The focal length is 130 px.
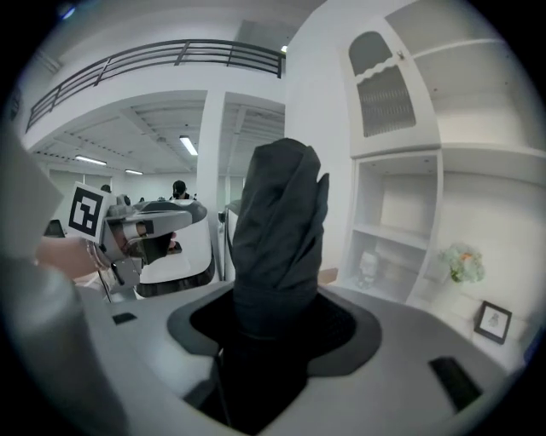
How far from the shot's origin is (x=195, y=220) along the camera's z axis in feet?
2.106

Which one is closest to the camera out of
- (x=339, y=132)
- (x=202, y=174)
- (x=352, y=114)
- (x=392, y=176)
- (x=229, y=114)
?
(x=352, y=114)

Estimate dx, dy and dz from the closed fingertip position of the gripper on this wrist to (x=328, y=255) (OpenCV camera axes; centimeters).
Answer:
(38.9, 20.5, 74.4)

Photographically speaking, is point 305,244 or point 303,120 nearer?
point 305,244

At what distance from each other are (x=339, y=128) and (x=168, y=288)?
55.40 inches

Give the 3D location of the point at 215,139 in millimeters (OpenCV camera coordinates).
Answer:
(-638, -856, 1179)

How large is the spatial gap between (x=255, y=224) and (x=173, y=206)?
27.77 inches

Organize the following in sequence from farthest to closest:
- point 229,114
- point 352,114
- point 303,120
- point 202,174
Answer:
point 229,114 > point 202,174 > point 303,120 > point 352,114

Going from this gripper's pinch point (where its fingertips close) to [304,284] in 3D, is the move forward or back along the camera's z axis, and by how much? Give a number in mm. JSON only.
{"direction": "back", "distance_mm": 27}

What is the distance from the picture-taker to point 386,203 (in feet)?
1.633

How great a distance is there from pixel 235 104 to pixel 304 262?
2136 mm

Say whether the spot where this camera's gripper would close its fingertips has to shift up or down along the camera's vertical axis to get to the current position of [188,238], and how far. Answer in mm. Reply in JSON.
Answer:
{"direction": "down", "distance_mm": 56}

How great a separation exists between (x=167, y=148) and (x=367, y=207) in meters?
4.397

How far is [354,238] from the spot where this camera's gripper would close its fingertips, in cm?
46.4

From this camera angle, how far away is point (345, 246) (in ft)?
1.509

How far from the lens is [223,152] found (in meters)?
3.460

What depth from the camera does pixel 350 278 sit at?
488mm

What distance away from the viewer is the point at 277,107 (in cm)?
145.5

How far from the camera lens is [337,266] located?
767mm

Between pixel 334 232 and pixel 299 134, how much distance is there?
98.7cm

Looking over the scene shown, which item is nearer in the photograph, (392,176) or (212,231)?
(392,176)

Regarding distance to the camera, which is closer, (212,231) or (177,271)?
(177,271)

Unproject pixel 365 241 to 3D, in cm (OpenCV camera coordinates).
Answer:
(39.4, 9.9, 48.6)

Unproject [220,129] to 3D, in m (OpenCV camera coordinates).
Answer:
(-0.595, -0.987, 1.179)

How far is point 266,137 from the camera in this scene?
2.807m

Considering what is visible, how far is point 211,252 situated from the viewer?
0.769 metres

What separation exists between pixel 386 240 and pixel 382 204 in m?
0.174
